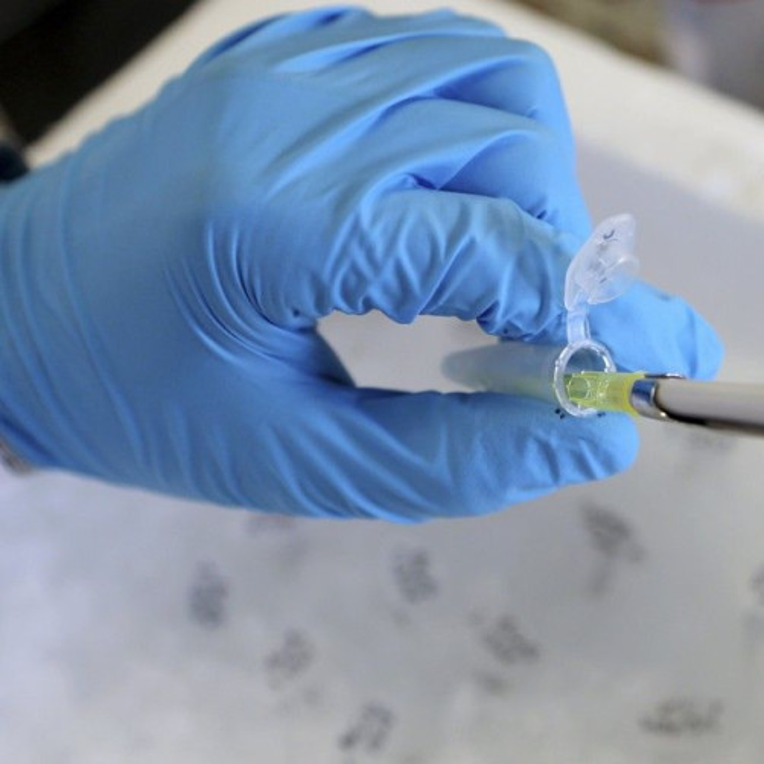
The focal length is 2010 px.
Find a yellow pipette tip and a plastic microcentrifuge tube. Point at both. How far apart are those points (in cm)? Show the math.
Yellow pipette tip: pixel (601, 390), depth ~ 33.6 cm
Plastic microcentrifuge tube: pixel (580, 349), depth ~ 34.8 cm
Difference in the image plane ~ 0.8 cm
Depth difference = 34.8 - 33.6 = 1.2 cm
Distance = sqrt(difference in the image plane**2 + depth difference**2) = sqrt(0.8**2 + 1.2**2) = 1.4 cm
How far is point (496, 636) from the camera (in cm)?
43.0
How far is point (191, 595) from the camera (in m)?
0.44
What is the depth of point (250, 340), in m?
0.37
